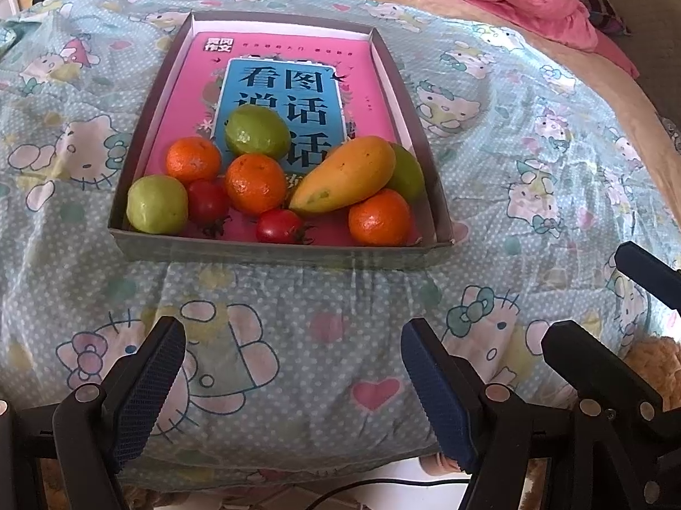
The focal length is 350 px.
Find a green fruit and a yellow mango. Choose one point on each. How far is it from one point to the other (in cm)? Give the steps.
Green fruit: pixel (157, 199), depth: about 19.2 cm
Yellow mango: pixel (358, 169), depth: about 20.8 cm
Gap in the image plane: about 12.1 cm
Depth gap = 20.8 - 19.2 = 1.6 cm
Straight-line distance = sqrt(gap in the image plane^2 + depth gap^2) = sqrt(12.1^2 + 1.6^2) = 12.2 cm
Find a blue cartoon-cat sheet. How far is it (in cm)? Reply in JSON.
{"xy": [36, 118], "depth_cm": 26.2}
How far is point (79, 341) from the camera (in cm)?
17.6
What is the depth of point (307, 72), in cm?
34.3
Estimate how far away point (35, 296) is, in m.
0.178
